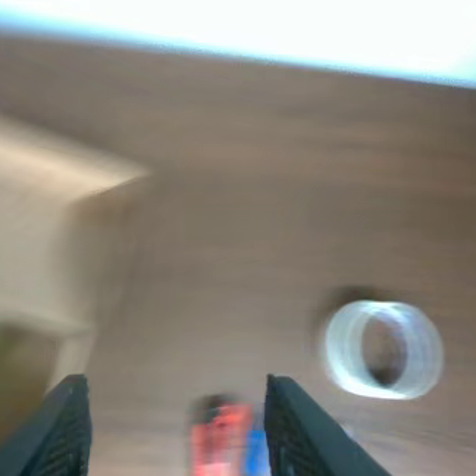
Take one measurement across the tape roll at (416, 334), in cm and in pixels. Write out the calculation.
Real span ≈ 9.1 cm
Edge pixels: (383, 301), (383, 397)
Span in the image = 397 - 301 = 96 px
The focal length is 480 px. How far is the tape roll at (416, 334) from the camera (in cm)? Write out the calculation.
Distance from the camera = focal length · real span / span in the image = 480 · 9.1 / 96 = 45.5 cm
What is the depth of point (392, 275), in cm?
49.5
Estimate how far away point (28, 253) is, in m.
0.37
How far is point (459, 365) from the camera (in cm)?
48.0
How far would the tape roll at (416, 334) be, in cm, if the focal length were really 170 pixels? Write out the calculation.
Distance from the camera = focal length · real span / span in the image = 170 · 9.1 / 96 = 16.1 cm
